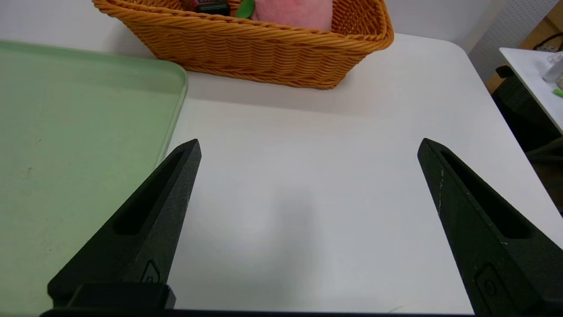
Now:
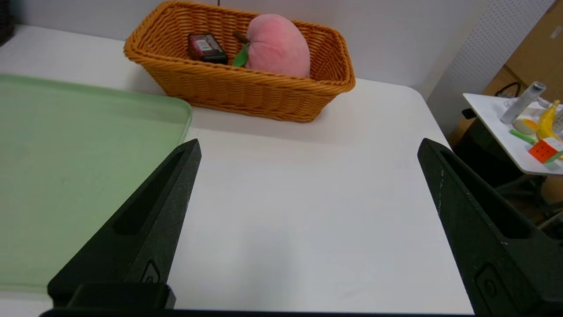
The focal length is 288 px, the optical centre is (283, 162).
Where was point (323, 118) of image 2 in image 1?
[348, 82]
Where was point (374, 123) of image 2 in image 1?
[409, 88]
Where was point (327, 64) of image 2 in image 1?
[353, 13]
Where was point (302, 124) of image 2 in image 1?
[323, 91]
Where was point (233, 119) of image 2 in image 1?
[239, 86]
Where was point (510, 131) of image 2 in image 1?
[553, 91]
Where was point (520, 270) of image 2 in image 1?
on the gripper
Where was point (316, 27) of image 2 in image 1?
out of view
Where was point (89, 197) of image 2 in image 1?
[60, 192]
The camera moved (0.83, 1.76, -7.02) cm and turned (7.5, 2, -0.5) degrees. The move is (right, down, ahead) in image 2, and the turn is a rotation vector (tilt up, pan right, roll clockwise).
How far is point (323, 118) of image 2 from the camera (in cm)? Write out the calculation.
In image 1: (348, 82)
Lens distortion: small
With the camera's turn undone = (348, 82) rotated by (-7.5, -2, 0.5) degrees = (336, 122)
Shift in x = 336 - 323 = 13 px
Pixels from centre = 336 - 283 = 53 px
Depth = (focal length · move right - pixels from centre · move ahead) / shift = (288 · 0.83 - 53 · (-7.02)) / 13 = (239.04 - (-372.06)) / 13 = 611.1 / 13 = 47.0 cm
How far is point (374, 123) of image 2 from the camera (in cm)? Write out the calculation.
In image 1: (409, 88)
Lens distortion: small
With the camera's turn undone = (409, 88) rotated by (-7.5, -2, 0.5) degrees = (395, 129)
Shift in x = 395 - 374 = 21 px
Pixels from centre = 395 - 283 = 112 px
Depth = (focal length · move right - pixels from centre · move ahead) / shift = (288 · 0.83 - 112 · (-7.02)) / 21 = (239.04 - (-786.24)) / 21 = 1025.28 / 21 = 48.8 cm
